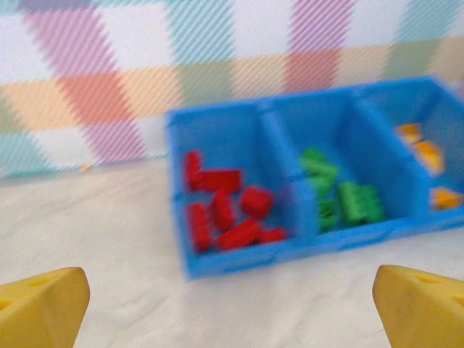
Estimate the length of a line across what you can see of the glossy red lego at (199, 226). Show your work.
Physical span ~ 7.0 cm
Opposite edges: (195, 203), (204, 251)
Span in the image = sqrt((204 - 195)**2 + (251 - 203)**2) = 49 px
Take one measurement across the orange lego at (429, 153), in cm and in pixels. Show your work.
Physical span ~ 6.0 cm
Opposite edges: (419, 142), (444, 169)
Span in the image = sqrt((444 - 419)**2 + (169 - 142)**2) = 37 px
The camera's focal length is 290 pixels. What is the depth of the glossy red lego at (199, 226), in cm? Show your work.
Depth = focal length * physical span / span in the image = 290 * 7.0 / 49 = 41.4 cm
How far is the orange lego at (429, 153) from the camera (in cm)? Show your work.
Depth = focal length * physical span / span in the image = 290 * 6.0 / 37 = 47.0 cm
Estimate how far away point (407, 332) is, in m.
0.08
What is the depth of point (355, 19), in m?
0.42
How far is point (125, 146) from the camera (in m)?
0.53
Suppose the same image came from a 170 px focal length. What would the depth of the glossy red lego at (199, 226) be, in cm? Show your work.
Depth = focal length * physical span / span in the image = 170 * 7.0 / 49 = 24.3 cm
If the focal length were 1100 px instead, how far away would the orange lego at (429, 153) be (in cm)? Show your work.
Depth = focal length * physical span / span in the image = 1100 * 6.0 / 37 = 178.4 cm
